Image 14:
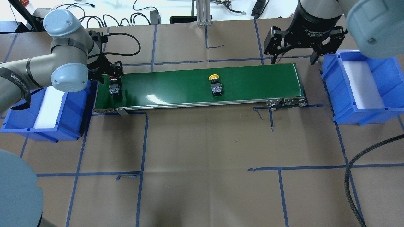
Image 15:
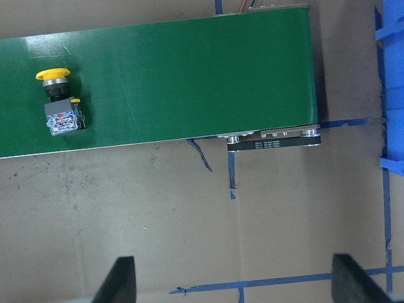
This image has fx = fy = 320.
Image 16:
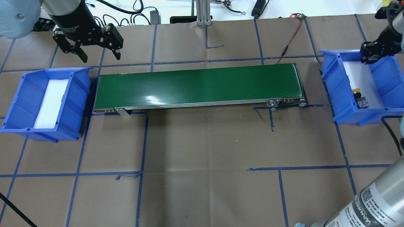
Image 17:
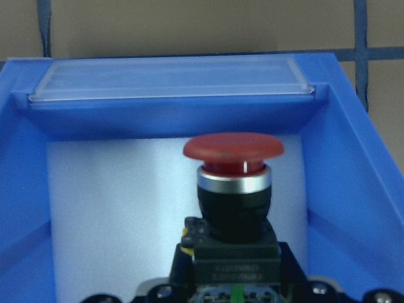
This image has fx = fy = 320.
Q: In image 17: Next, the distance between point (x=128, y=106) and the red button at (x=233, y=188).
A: 8.3 centimetres.
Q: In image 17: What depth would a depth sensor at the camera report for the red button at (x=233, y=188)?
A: 13.2 centimetres.
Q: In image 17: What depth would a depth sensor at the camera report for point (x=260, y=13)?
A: 24.2 centimetres.
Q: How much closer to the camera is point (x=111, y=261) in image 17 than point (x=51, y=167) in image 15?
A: 27.3 centimetres.
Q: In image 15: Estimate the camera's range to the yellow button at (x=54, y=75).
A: 40.0 centimetres.
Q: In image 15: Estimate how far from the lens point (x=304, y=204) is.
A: 50.1 centimetres.
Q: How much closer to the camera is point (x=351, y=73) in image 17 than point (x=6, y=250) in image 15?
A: 26.3 centimetres.
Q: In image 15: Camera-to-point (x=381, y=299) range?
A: 11.0 centimetres.
